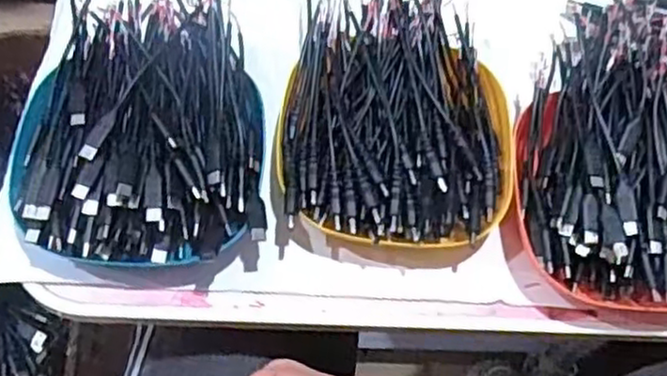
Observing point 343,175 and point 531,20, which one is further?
point 531,20

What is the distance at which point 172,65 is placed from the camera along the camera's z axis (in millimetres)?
413

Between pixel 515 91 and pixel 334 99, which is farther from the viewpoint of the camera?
pixel 515 91

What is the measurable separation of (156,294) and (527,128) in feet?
0.779

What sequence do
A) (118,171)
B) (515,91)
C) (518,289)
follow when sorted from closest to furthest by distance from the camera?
(118,171), (518,289), (515,91)

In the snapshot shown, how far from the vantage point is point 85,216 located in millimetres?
380

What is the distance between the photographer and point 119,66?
1.355 feet

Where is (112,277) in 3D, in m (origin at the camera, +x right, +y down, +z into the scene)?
(-0.123, 0.050, 0.401)

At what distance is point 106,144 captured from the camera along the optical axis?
38.5cm

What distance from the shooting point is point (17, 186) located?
0.390 metres

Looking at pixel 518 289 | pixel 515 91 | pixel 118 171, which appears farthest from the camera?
pixel 515 91

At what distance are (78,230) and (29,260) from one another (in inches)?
1.74

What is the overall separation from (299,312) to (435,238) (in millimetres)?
88

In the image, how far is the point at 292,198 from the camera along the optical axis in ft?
1.300

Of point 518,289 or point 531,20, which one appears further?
point 531,20

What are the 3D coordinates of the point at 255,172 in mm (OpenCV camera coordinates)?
(-44, -9, 406)

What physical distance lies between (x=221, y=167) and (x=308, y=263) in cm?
7.7

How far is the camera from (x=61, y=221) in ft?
1.233

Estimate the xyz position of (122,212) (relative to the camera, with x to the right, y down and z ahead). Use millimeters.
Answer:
(-112, 13, 379)

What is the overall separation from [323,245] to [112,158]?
0.423ft

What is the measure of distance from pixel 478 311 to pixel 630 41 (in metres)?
0.186

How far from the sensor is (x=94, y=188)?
1.244 feet

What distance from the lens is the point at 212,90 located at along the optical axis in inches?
16.30
